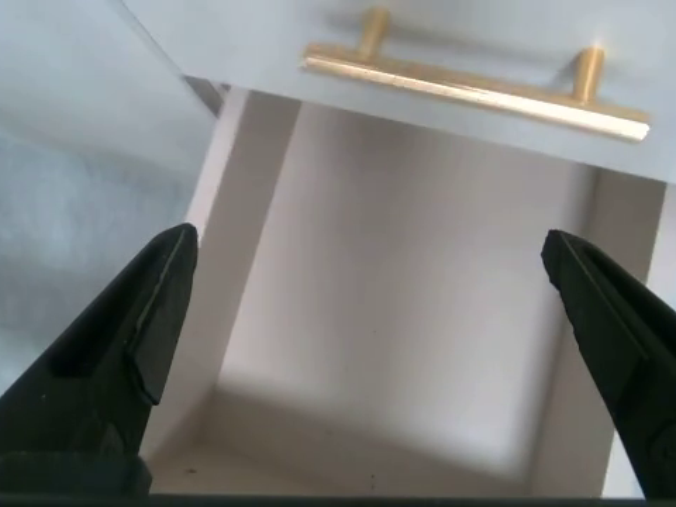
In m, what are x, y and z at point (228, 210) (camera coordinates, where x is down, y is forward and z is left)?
(-0.037, 0.404, 0.095)

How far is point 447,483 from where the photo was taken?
0.452m

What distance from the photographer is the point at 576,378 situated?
387 millimetres

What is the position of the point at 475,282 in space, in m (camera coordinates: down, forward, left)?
(0.030, 0.471, -0.140)

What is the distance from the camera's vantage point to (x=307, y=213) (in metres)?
0.497

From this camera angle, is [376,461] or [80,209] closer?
[376,461]

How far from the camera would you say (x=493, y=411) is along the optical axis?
0.453 m

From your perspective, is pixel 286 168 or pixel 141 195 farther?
pixel 141 195

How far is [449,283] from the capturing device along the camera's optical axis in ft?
1.554

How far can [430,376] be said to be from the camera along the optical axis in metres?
0.465

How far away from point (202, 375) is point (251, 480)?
10.7 centimetres

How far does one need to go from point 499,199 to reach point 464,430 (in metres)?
0.236

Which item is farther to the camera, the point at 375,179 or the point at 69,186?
the point at 69,186

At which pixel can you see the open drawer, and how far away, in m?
[383, 324], 0.477 m

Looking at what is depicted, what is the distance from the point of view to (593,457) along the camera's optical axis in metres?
0.335

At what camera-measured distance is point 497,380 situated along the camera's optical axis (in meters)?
0.456

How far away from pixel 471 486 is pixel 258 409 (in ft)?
0.740

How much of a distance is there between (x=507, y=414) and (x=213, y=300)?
0.996 feet
